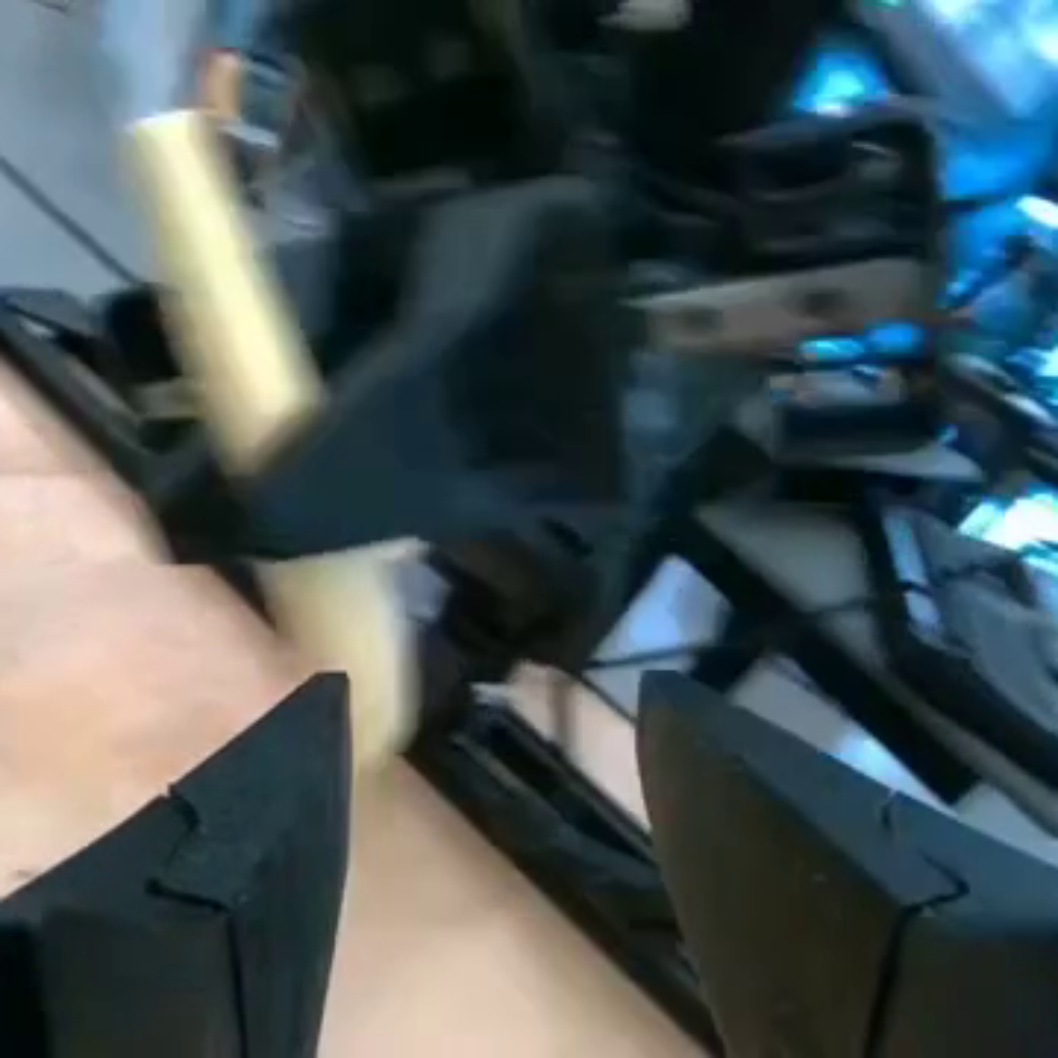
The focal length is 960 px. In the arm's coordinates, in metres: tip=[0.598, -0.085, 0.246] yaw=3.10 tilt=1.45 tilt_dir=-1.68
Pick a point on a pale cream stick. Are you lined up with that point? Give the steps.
Pale cream stick: at (248, 357)
Where the gripper would land if it went straight down: below the picture
Gap right in the picture ≈ -0.042 m
Gap up in the picture ≈ 0.042 m
Picture right, in the arm's axes = (cos(yaw), sin(yaw)) = (cos(3.10), sin(3.10)) = (-0.999, 0.042)
Picture up, in the arm's axes = (-sin(yaw), cos(yaw)) = (-0.042, -0.999)
Move = gap right × picture right + gap up × picture up = -0.042 × (-0.999, 0.042) + 0.042 × (-0.042, -0.999) = (0.040, -0.044) m
New position = tip + move = (0.598, -0.085) + (0.040, -0.044) = (0.638, -0.129) m
Length of the move = √(0.040² + (-0.044)²) = 0.059 m
Lined up (within 0.02 m)? 0.059 ≥ 0.02, so no
